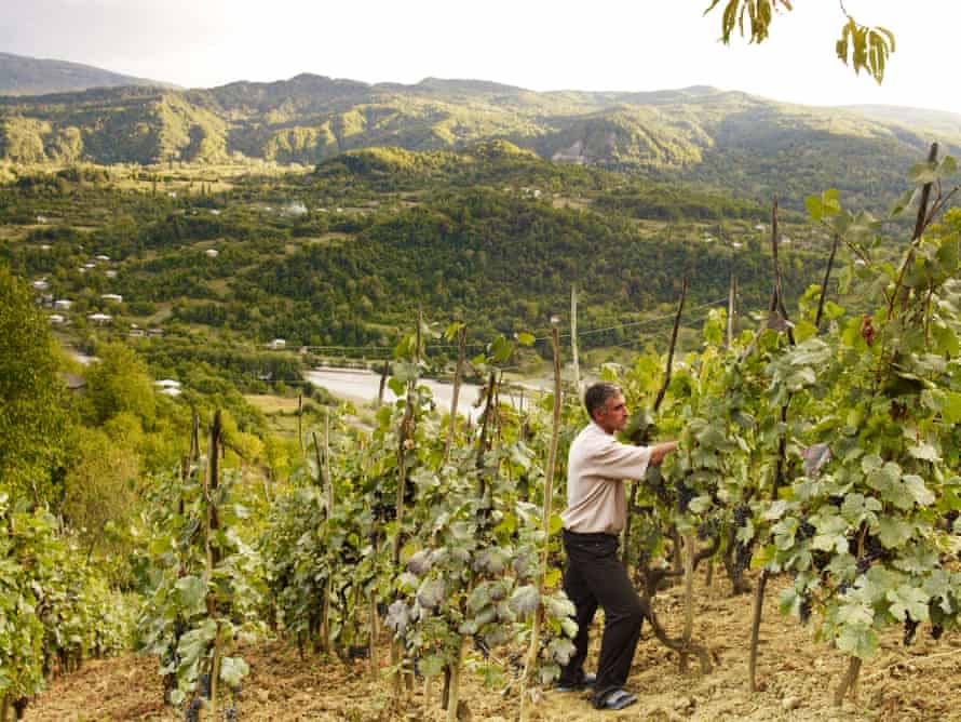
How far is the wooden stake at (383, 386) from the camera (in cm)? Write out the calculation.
Edge pixels: (387, 360), (377, 407)
Real span ≈ 33.3 cm
Span in the image = √((387 − 377)² + (407 − 360)²) = 48 px
Focal length ≈ 710 px
Distance = focal length × real span ÷ span in the image = 710 × 33.3 ÷ 48 = 492.6 cm
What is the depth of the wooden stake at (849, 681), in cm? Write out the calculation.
Edge pixels: (858, 657), (837, 707)
Real span ≈ 25.0 cm
Span in the image = √((858 − 837)² + (707 − 657)²) = 54 px
Distance = focal length × real span ÷ span in the image = 710 × 25.0 ÷ 54 = 328.7 cm
